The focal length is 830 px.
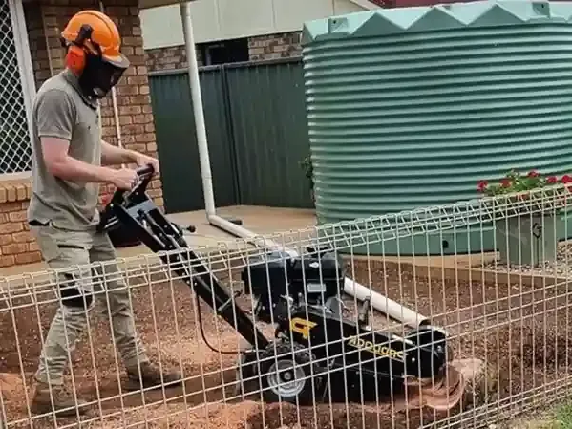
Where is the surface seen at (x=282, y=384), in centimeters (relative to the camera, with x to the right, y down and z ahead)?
(-2, 68, 332)

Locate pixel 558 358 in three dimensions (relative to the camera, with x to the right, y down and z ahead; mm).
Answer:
(1320, 699, 4012)

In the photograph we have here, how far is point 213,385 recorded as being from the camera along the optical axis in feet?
13.1

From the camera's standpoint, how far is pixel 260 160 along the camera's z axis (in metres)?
10.2

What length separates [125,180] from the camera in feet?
11.6

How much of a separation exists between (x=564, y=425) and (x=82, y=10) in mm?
5615

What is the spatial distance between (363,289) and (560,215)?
1636mm

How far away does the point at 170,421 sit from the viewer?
3252 mm

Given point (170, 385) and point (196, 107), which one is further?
point (196, 107)

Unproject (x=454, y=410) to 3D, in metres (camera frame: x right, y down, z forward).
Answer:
(0.70, 0.82, 3.47)

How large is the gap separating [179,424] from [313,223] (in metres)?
5.29

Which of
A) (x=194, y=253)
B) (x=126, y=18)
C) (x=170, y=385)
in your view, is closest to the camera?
(x=194, y=253)

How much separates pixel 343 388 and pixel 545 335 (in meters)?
1.15

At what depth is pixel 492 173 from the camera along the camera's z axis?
6247 millimetres

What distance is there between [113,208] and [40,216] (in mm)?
409

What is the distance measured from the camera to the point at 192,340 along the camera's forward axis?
15.8 feet

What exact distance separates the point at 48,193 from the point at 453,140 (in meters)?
3.42

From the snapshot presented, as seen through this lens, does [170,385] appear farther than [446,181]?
No

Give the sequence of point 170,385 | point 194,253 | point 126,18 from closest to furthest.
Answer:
point 194,253 < point 170,385 < point 126,18

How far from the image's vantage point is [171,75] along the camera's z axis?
10.6 meters

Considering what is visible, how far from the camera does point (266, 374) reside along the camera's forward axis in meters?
3.30

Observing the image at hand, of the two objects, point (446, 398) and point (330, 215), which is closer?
point (446, 398)

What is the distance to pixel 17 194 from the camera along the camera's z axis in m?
6.82
